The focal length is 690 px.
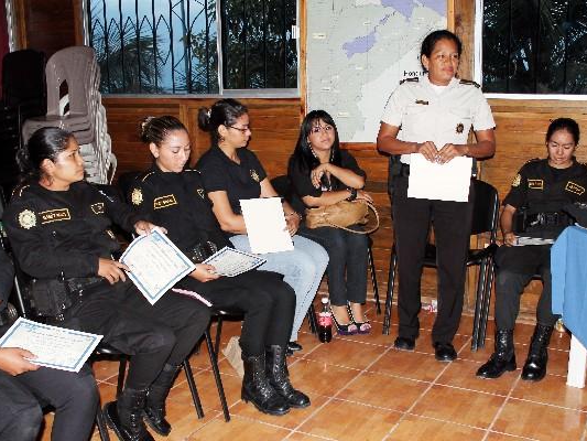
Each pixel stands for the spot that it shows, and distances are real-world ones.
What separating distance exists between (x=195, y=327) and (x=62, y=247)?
592 millimetres

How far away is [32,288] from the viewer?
8.27 feet

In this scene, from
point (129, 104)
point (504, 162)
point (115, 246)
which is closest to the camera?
point (115, 246)

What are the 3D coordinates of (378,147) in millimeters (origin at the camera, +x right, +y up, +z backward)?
(437, 377, -3539)

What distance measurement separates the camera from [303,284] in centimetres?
340

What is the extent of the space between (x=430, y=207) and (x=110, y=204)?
157 cm

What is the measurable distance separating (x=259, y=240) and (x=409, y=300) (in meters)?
0.89

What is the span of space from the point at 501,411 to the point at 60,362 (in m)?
1.82

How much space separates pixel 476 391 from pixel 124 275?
1.65 metres

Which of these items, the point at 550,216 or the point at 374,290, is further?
the point at 374,290

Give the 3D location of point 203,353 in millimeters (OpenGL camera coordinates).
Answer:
(-478, -702, -3653)

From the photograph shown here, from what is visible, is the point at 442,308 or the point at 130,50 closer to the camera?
the point at 442,308

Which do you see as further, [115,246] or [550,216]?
[550,216]

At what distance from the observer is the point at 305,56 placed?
4.47m

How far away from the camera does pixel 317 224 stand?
379cm

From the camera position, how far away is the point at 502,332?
333cm

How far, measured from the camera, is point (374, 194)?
4.42 m

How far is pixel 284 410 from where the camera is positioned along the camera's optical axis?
9.56 ft

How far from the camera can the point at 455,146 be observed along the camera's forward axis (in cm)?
331

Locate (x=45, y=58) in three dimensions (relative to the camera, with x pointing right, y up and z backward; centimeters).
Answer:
(-185, 120, -517)

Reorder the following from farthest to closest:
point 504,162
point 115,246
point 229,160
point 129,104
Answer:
point 129,104 > point 504,162 > point 229,160 > point 115,246

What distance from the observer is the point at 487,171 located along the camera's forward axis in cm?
407

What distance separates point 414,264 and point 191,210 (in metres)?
1.23
